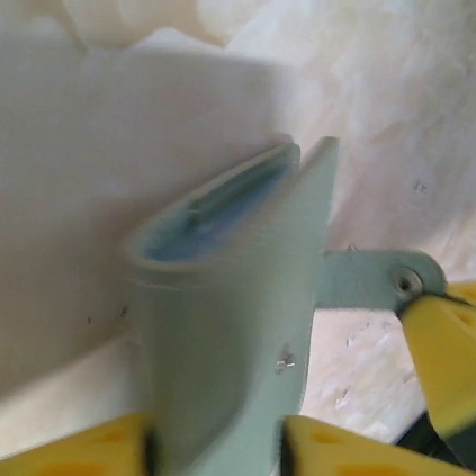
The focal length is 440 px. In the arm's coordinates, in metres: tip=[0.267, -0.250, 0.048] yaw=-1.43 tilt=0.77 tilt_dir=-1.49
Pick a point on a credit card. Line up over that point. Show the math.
Credit card: pixel (221, 212)
Where the gripper would land: (219, 435)
Error right in the picture ≈ 0.028 m
Error up in the picture ≈ 0.034 m
Picture right, in the arm's axes = (cos(yaw), sin(yaw)) = (cos(-1.43), sin(-1.43)) = (0.140, -0.990)
Picture up, in the arm's axes = (-sin(yaw), cos(yaw)) = (0.990, 0.140)
Move = error right * picture right + error up * picture up = 0.028 * (0.140, -0.990) + 0.034 * (0.990, 0.140) = (0.038, -0.023) m
Goal = tip + move = (0.267, -0.250) + (0.038, -0.023) = (0.305, -0.273) m
Length of the move = sqrt(0.038^2 + (-0.023)^2) = 0.044 m
Lined up before the move (within 0.02 m)? 0.044 >= 0.02, so no
